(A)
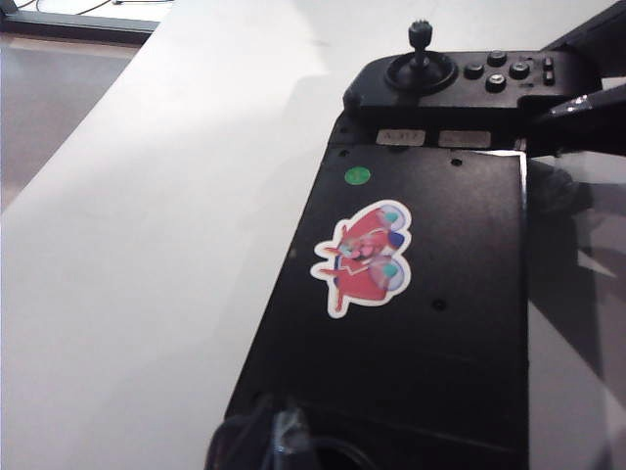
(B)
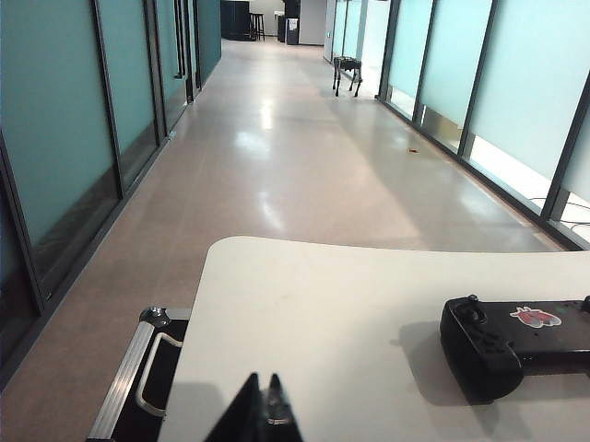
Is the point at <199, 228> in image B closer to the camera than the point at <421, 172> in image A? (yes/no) no
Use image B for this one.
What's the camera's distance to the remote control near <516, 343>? 409 mm
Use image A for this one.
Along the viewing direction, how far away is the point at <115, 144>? 234 mm
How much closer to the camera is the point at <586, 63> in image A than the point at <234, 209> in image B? 2055 mm
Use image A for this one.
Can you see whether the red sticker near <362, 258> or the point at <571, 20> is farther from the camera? the point at <571, 20>
